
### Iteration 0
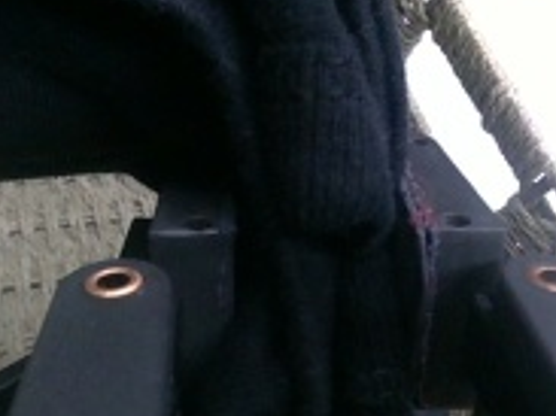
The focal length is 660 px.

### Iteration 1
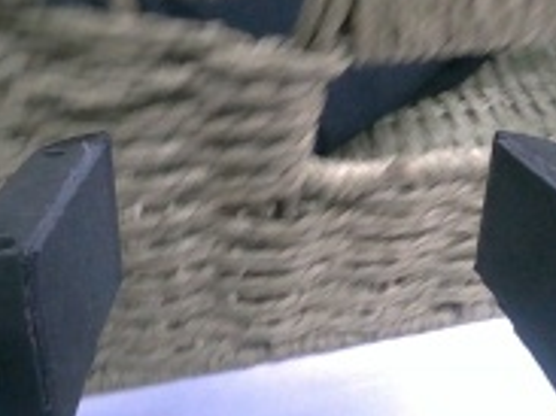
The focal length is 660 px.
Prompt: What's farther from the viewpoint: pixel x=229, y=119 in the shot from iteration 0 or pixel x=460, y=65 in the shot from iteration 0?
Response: Pixel x=460, y=65 in the shot from iteration 0 sits farther back.

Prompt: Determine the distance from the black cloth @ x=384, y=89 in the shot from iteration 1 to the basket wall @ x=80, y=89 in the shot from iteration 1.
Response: Just about 5.4 in.

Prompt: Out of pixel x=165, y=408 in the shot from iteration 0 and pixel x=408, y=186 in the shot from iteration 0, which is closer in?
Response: I'd say pixel x=165, y=408 in the shot from iteration 0.

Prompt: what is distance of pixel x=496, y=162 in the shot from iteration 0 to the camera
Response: I'd say 15.3 in.

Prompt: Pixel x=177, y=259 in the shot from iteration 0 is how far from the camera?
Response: Depth: 3.3 in.

